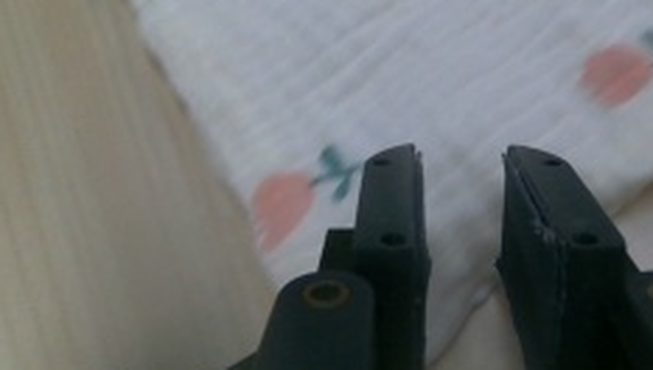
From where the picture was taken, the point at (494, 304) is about 11.1 centimetres away.
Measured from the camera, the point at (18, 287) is 14.4 centimetres away.
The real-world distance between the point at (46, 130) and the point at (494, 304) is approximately 11.7 centimetres.
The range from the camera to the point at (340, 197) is 12.9 centimetres.
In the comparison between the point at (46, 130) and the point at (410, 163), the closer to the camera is the point at (410, 163).
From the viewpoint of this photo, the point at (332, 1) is 15.1 centimetres away.
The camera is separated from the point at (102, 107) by 15.8 centimetres.
